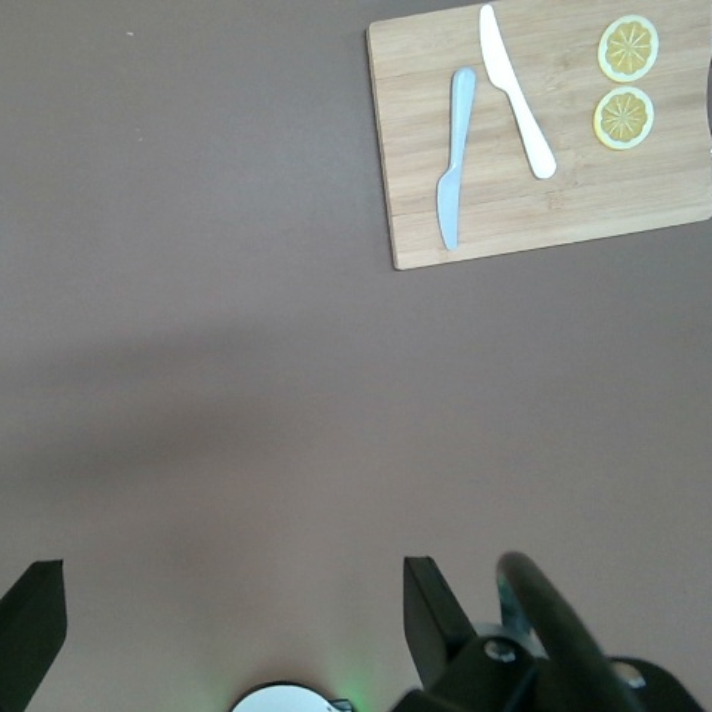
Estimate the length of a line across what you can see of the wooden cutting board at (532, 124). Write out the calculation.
Physical span ≈ 32.8 cm
Edges: (381, 143), (705, 103)
Apparent span = √((705 - 381)² + (143 - 103)²) = 326 px
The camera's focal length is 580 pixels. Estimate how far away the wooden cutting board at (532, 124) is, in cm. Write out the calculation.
Distance from the camera = focal length × physical span / apparent span = 580 × 32.8 / 326 = 58.4 cm
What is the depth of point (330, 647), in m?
0.696
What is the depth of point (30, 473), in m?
0.647
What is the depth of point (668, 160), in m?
0.581
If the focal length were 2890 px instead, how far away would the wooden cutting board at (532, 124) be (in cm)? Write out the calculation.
Distance from the camera = focal length × physical span / apparent span = 2890 × 32.8 / 326 = 290.8 cm
